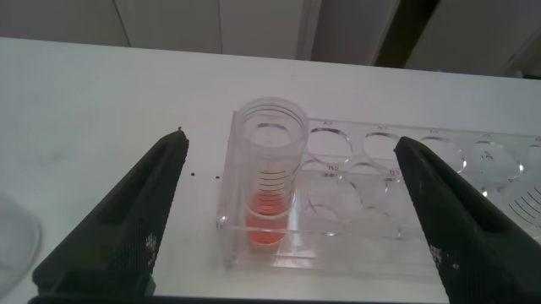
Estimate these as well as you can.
Relative to the camera, point <259, 167> sits at a depth of 12 cm.
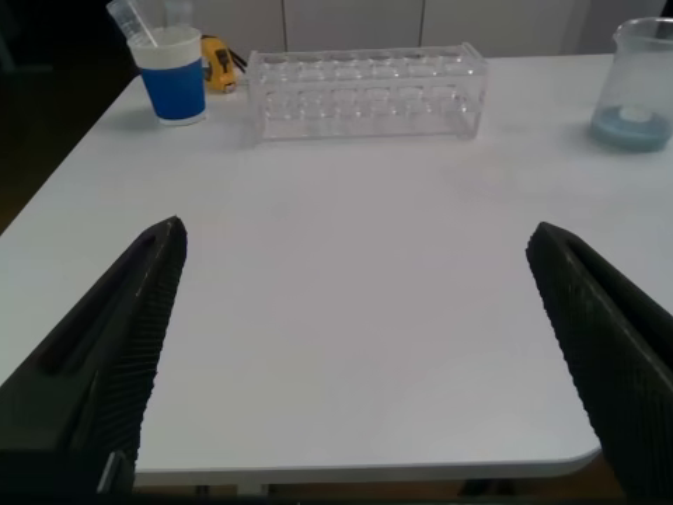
Relative to the camera, point <522, 155> sits at a depth of 45 cm.
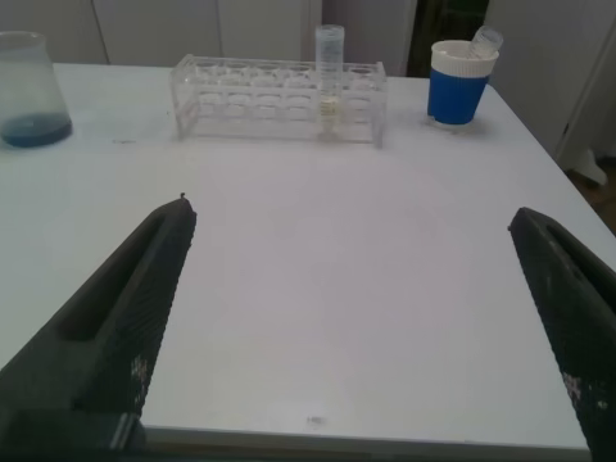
Relative to the camera, point <21, 191> sits at a depth of 40 cm.
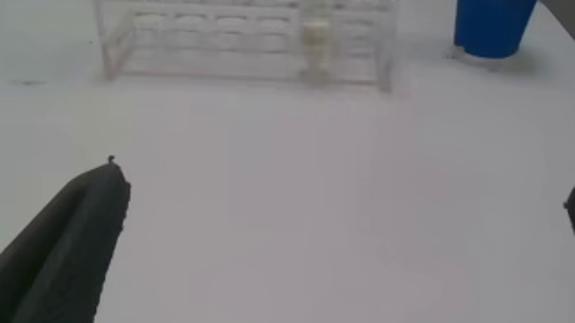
Relative to the camera, point <50, 18> sits at a depth of 60 cm.
